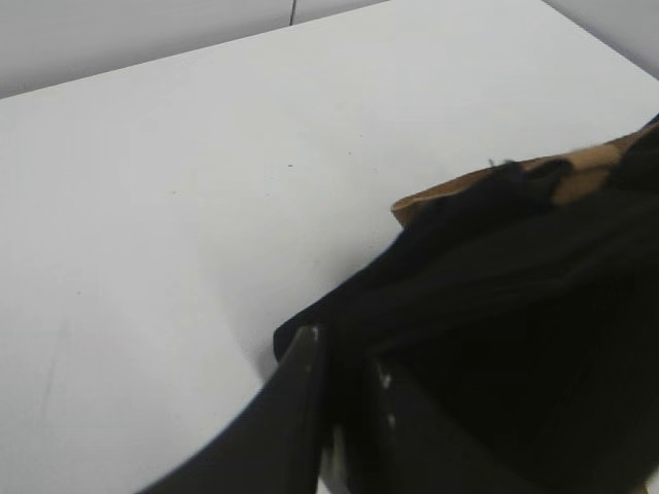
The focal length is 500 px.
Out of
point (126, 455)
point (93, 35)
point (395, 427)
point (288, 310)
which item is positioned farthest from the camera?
point (93, 35)

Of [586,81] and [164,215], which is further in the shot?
[586,81]

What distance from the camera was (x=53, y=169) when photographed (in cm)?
35.6

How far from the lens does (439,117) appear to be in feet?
1.636

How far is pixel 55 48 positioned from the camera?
0.408m

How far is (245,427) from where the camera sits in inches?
3.02

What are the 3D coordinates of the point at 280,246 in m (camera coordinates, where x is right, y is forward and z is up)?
(-0.035, 0.362, -0.012)

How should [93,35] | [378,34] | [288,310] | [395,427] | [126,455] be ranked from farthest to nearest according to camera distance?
[378,34] > [93,35] > [288,310] > [126,455] > [395,427]

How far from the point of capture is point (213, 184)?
382 millimetres

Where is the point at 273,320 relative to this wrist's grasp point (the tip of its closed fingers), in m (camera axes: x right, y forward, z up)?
(-0.038, 0.205, -0.026)

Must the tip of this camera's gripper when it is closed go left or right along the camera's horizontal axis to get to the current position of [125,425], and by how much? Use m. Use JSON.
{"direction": "left", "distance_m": 0.110}

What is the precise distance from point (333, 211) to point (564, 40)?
46.4cm

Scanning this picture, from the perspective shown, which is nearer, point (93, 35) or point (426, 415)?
point (426, 415)

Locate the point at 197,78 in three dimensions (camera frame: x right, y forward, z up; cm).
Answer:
(-11.7, 45.0, 13.4)

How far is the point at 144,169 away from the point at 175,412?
0.181 meters

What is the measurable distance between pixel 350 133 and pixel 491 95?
0.616 ft

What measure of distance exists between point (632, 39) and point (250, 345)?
0.679 meters

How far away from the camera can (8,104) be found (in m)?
0.382

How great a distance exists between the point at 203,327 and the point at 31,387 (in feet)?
0.306

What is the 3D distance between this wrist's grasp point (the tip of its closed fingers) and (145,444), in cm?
19.3

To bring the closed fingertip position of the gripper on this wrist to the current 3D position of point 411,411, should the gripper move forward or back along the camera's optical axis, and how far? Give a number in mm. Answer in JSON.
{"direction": "back", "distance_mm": 39}

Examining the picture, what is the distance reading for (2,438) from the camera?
9.94 inches

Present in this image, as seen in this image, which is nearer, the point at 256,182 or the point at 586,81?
the point at 256,182

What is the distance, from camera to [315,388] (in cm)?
8.9

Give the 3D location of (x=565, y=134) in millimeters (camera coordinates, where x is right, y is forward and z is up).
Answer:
(246, 532, 100)

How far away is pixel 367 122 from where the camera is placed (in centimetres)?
46.9

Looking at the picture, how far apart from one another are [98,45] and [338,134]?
21.5 cm
